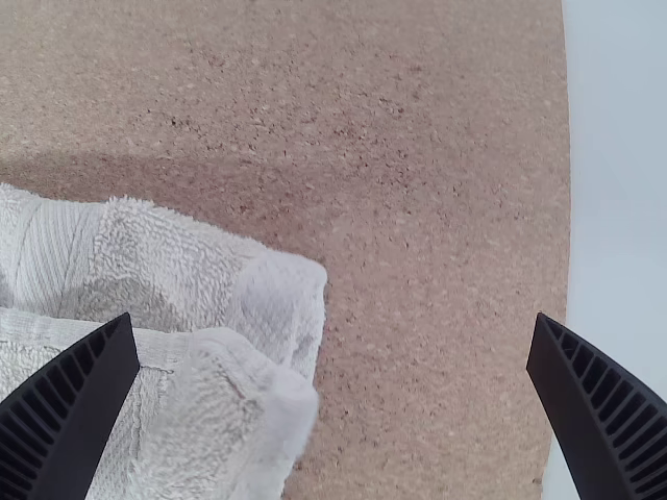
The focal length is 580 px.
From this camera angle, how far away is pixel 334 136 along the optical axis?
0.167m

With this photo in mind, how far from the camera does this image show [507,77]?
17.9 cm

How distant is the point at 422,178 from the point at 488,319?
0.046 m

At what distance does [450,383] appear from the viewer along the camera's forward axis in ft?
0.527

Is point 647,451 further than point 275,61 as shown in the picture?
No

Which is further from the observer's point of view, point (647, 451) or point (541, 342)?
point (541, 342)

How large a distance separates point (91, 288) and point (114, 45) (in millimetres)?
81

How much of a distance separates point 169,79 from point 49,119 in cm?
4.2

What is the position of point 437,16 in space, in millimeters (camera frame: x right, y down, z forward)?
(33, -85, 179)

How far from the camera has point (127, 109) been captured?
16.0cm

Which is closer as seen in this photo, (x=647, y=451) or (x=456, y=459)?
(x=647, y=451)

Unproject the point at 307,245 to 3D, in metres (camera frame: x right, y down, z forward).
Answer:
(-0.009, -0.005, 0.161)

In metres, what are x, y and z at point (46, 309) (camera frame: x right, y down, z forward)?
(-0.083, 0.013, 0.141)

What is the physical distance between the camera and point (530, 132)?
17.6cm

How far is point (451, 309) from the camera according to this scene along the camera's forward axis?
0.537 ft

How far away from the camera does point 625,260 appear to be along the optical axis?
0.177 meters

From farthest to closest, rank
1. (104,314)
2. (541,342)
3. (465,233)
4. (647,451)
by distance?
(465,233), (104,314), (541,342), (647,451)

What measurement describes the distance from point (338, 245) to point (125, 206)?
6.1 cm

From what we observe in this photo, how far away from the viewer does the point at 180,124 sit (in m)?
0.162

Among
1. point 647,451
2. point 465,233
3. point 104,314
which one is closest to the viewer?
point 647,451

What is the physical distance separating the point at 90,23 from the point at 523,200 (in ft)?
0.515

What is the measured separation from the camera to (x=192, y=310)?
146 mm
